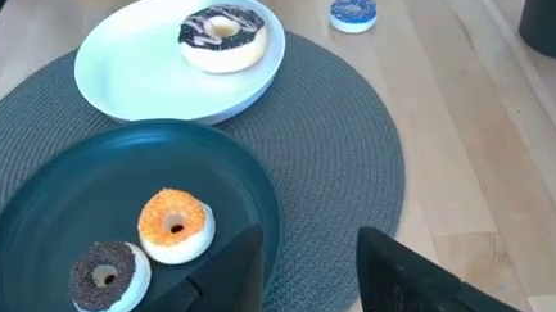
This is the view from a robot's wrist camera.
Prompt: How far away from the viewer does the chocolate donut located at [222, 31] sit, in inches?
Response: 15.2in

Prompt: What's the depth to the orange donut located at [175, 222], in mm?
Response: 274mm

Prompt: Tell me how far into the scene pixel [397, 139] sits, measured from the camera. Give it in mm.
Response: 338mm

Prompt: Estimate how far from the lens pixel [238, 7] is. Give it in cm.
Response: 41.4cm

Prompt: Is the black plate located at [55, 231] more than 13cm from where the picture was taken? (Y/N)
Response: Y

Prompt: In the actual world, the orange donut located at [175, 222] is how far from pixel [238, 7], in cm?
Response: 23.7cm

